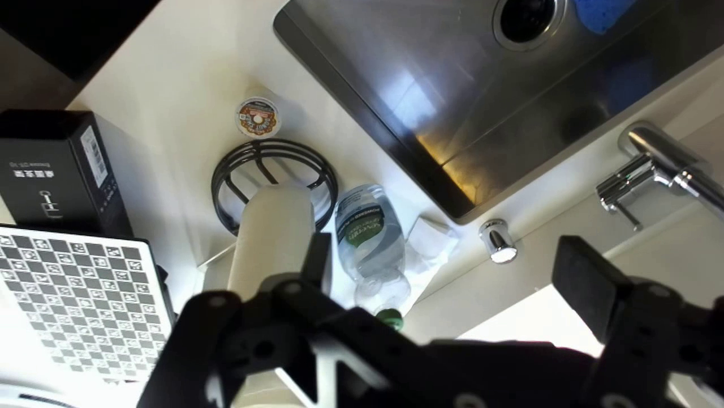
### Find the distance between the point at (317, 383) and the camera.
101 millimeters

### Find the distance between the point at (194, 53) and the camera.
437 millimeters

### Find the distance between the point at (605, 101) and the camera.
665 millimeters

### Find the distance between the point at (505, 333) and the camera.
693 millimeters

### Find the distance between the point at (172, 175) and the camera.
522 millimeters

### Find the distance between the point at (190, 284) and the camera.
637 millimeters

